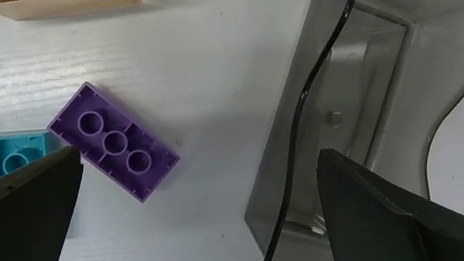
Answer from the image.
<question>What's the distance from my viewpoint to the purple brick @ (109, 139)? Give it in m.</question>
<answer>The camera is 0.220 meters from the purple brick @ (109, 139).</answer>
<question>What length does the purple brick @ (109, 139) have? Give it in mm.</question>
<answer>Roughly 63 millimeters.</answer>
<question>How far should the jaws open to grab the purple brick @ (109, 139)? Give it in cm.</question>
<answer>I'd put it at 3.1 centimeters.</answer>
